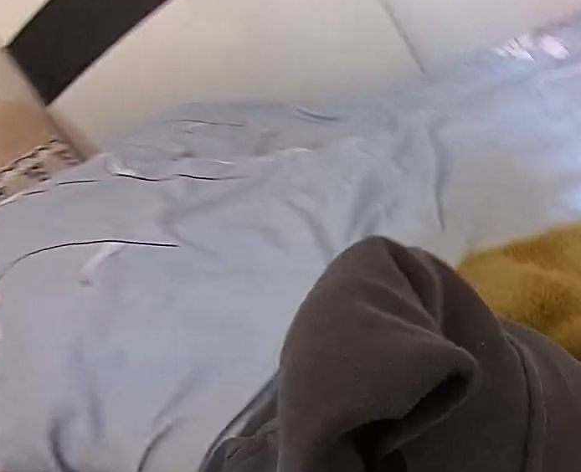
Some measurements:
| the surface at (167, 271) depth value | 57.3cm |
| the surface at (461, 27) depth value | 134.9cm |
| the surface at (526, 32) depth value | 131.7cm |
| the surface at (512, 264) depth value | 36.2cm |
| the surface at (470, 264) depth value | 39.0cm |
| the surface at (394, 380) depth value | 9.7cm |
